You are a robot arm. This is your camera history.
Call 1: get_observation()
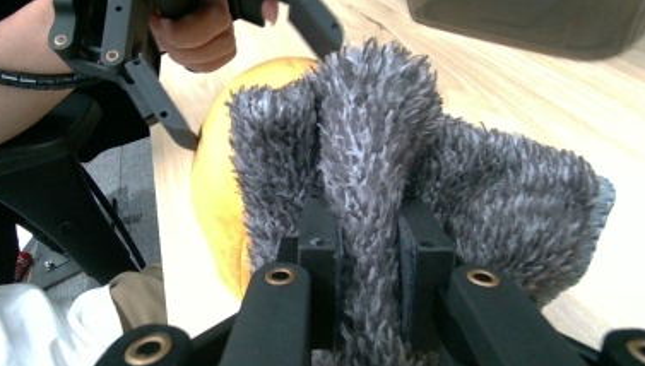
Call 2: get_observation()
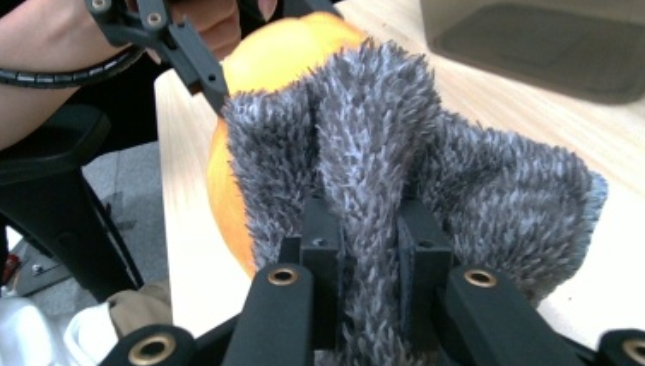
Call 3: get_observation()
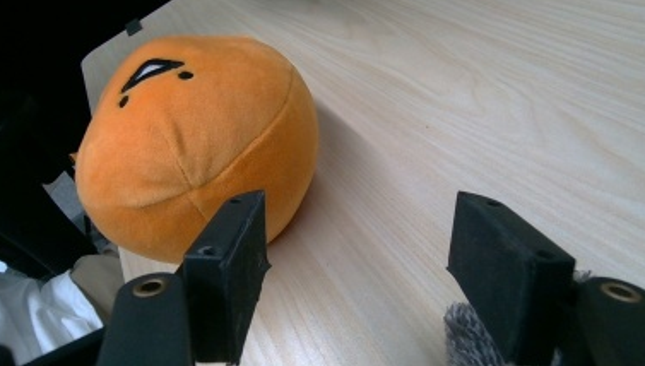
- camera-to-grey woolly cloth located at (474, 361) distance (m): 0.105
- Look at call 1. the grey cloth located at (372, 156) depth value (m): 0.079
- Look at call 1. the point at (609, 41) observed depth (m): 0.260
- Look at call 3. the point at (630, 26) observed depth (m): 0.217
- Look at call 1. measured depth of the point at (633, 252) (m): 0.177
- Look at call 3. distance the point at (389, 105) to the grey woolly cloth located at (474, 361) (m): 0.175
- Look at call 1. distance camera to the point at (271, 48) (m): 0.433
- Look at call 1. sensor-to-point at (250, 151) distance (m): 0.086
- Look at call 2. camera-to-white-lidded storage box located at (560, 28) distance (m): 0.263
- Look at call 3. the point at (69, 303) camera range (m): 0.339
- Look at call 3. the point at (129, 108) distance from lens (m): 0.146
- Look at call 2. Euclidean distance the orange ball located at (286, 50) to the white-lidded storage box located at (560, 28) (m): 0.228
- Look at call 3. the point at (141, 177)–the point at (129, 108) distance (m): 0.028
